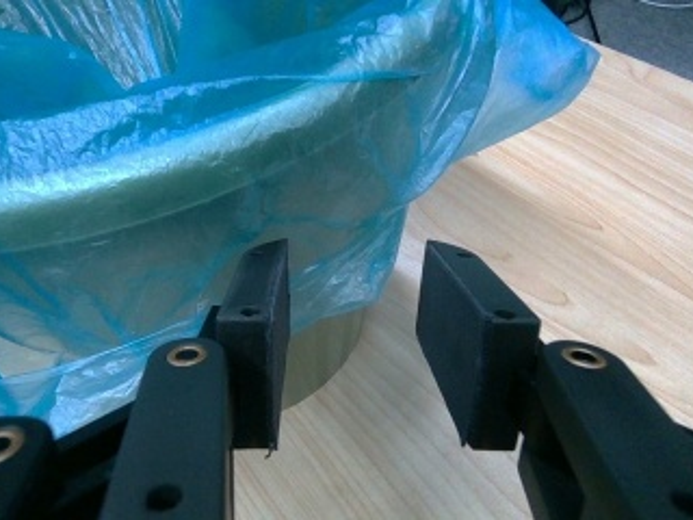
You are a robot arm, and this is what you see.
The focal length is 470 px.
Say the depth of the point at (531, 265). Answer in cm. Return JSON.
Answer:
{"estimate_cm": 30.2}
Distance of the point at (633, 245) from the lens in cm? Return JSON.
Answer:
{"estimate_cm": 31.0}
Could you tell me how far apart the point at (241, 284) and the point at (531, 265) really are in cm? Return JSON.
Answer:
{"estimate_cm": 26.0}
Compute the depth of the point at (421, 456) in camera coordinates. Answer in cm. Return JSON.
Answer:
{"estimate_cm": 23.7}
For this image, determine the depth of the point at (525, 404). Answer in cm. Return JSON.
Answer:
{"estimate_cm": 7.8}
